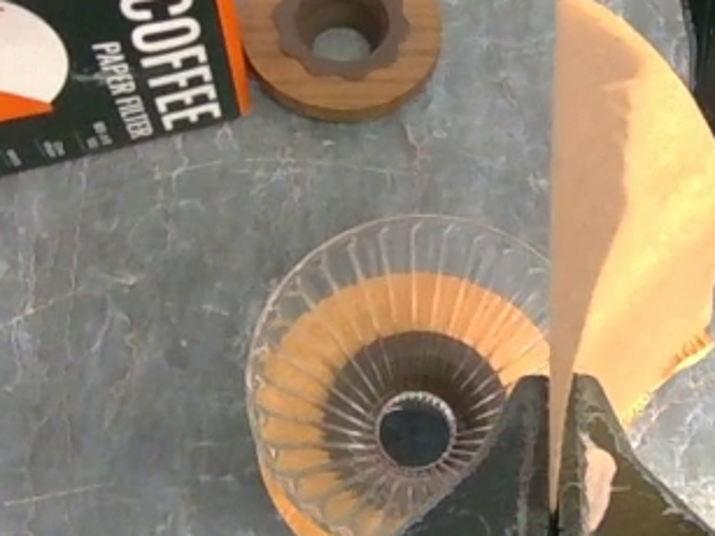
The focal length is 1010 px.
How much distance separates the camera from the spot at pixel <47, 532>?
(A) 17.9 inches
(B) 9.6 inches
A
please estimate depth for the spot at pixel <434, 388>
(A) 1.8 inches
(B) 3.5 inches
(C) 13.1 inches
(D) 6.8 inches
C
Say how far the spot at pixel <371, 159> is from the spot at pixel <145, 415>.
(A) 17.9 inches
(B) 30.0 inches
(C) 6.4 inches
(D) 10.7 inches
C
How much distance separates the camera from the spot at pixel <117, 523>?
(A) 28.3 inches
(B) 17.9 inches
B
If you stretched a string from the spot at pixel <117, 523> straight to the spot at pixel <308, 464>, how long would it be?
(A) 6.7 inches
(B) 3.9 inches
A
